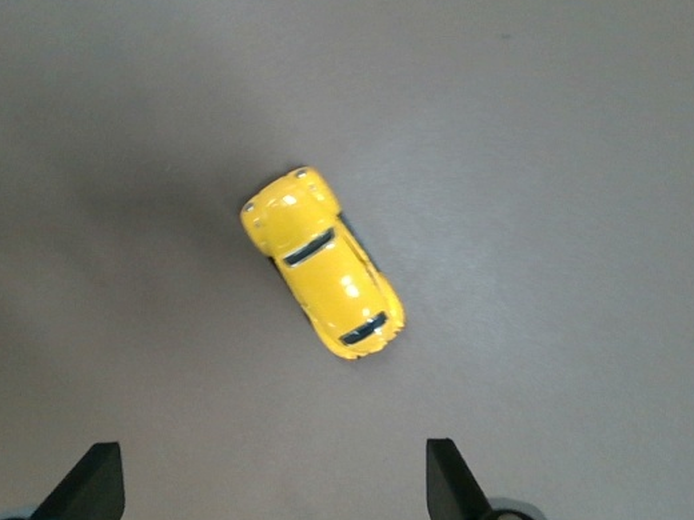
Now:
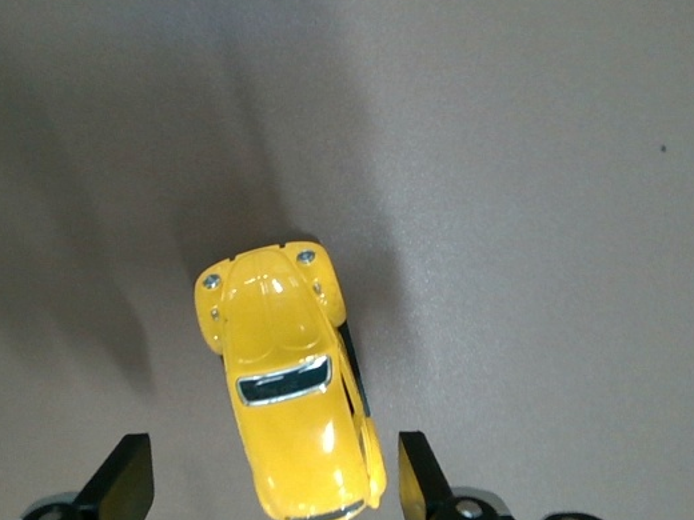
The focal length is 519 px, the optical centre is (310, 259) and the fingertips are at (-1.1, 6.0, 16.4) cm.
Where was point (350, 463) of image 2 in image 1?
[366, 288]
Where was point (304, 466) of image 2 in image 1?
[337, 295]
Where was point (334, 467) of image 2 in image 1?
[356, 292]
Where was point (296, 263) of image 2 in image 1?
[297, 179]
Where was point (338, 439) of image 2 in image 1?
[353, 273]
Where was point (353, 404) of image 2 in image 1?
[358, 254]
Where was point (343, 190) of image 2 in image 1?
[310, 125]
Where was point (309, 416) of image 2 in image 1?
[329, 263]
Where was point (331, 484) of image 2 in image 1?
[358, 304]
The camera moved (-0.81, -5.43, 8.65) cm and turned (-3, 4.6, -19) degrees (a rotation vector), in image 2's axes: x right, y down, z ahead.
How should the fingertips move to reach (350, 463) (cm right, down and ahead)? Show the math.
Match in image 1: (366, 288)
Lens distortion: small
With the camera's turn undone = (366, 288) rotated by (3, -4.6, 19) degrees = (317, 271)
Shift in y = 271 - 463 = -192 px
Pixels from centre = 271 - 259 = 12 px
Depth = (focal length × move down - pixels from centre × move ahead) / shift = (519 × (-5.43) - 12 × 8.65) / (-192) = (-2818.17 - 103.8) / (-192) = -2921.97 / (-192) = 15.2 cm
Right of the camera = (x - centre x) × depth / focal length = (350 - 310) × 15.2 / 519 = 1.2 cm
Down from the camera = (y - centre y) × depth / focal length = (463 - 259) × 15.2 / 519 = 6.0 cm
From the fingertips = (right, down, depth) - fingertips = (1.2, 6.0, 15.2) - (-1.1, 6.0, 16.4) = (2.3, 0.0, -1.2) cm
Between the fingers? maybe
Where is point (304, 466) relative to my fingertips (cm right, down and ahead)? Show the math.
Match in image 1: (337, 295)
Lens distortion: small
With the camera's turn undone = (337, 295) rotated by (3, -4.6, 19) degrees = (287, 268)
Shift in y = 268 - 466 = -198 px
Pixels from centre = 268 - 259 = 9 px
Depth = (focal length × move down - pixels from centre × move ahead) / shift = (519 × (-5.43) - 9 × 8.65) / (-198) = (-2818.17 - 77.85) / (-198) = -2896.02 / (-198) = 14.6 cm
Right of the camera = (x - centre x) × depth / focal length = (304 - 310) × 14.6 / 519 = -0.2 cm
Down from the camera = (y - centre y) × depth / focal length = (466 - 259) × 14.6 / 519 = 5.8 cm
From the fingertips = (right, down, depth) - fingertips = (-0.2, 5.8, 14.6) - (-1.1, 6.0, 16.4) = (0.9, -0.2, -1.8) cm
Between the fingers? yes
